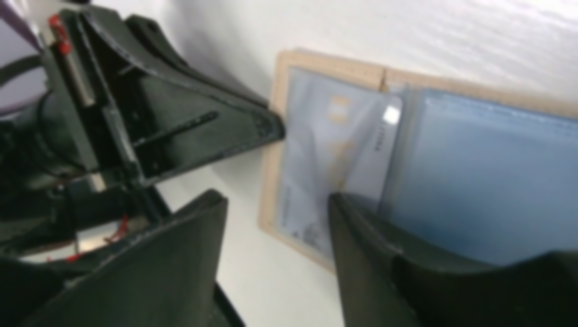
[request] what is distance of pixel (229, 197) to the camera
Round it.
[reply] 9 inches
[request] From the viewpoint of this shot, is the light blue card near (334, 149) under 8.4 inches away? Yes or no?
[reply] Yes
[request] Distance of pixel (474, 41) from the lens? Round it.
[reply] 4 inches
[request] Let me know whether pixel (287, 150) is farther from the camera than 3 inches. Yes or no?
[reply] Yes
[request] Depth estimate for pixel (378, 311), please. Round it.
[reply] 3 inches
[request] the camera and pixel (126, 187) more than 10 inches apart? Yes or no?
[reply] No
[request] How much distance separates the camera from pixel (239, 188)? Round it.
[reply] 9 inches
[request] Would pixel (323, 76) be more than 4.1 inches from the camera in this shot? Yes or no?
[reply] Yes
